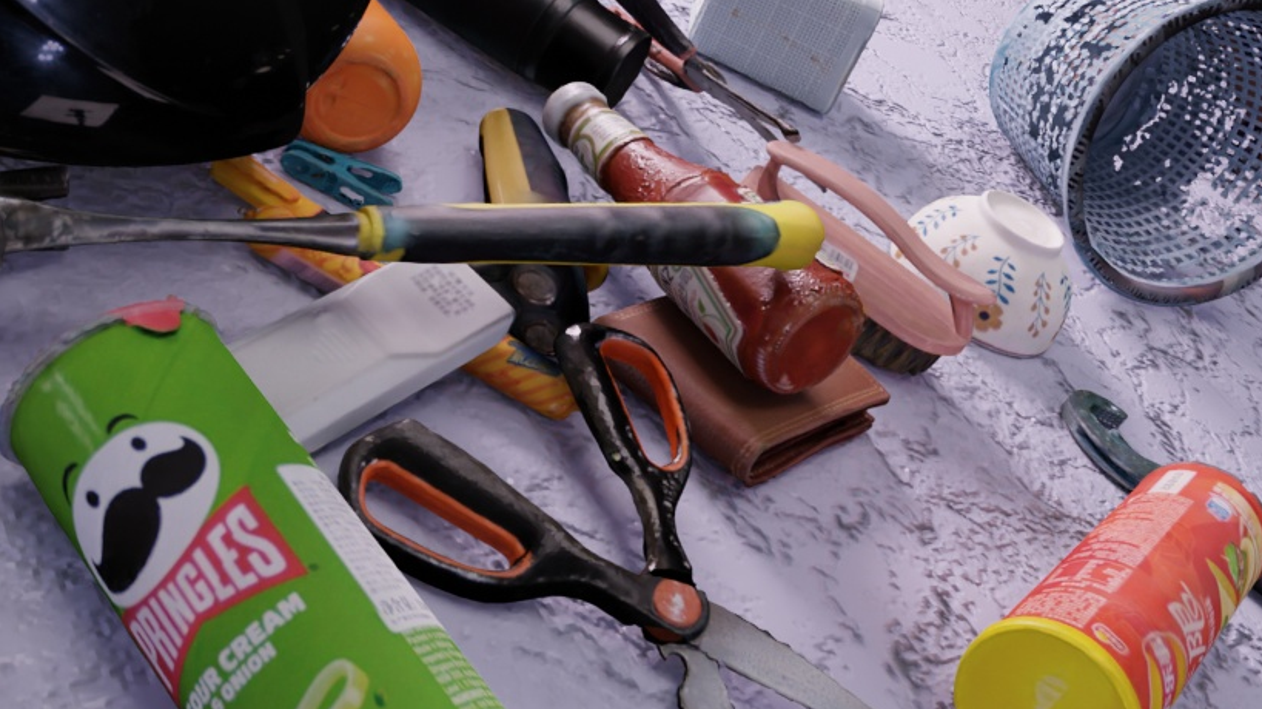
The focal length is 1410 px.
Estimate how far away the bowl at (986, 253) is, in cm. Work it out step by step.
Opposite edges: (949, 195), (1038, 356)
True span across the line of sight ≈ 11.0 cm
Apparent span = √((1038 − 949)² + (356 − 195)²) = 184 px
Distance from the camera = focal length × true span ÷ apparent span = 1410 × 11.0 ÷ 184 = 84.3 cm
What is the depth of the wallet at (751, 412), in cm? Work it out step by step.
Opposite edges: (597, 318), (875, 407)
True span across the line of sight ≈ 13.4 cm
Apparent span = √((875 − 597)² + (407 − 318)²) = 292 px
Distance from the camera = focal length × true span ÷ apparent span = 1410 × 13.4 ÷ 292 = 64.7 cm
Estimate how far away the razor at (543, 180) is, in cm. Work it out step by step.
Opposite edges: (484, 115), (576, 324)
True span across the line of sight ≈ 10.6 cm
Apparent span = √((576 − 484)² + (324 − 115)²) = 228 px
Distance from the camera = focal length × true span ÷ apparent span = 1410 × 10.6 ÷ 228 = 65.6 cm
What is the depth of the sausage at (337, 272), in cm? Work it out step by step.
Opposite edges: (257, 214), (574, 406)
True span across the line of sight ≈ 15.1 cm
Apparent span = √((574 − 257)² + (406 − 214)²) = 371 px
Distance from the camera = focal length × true span ÷ apparent span = 1410 × 15.1 ÷ 371 = 57.4 cm
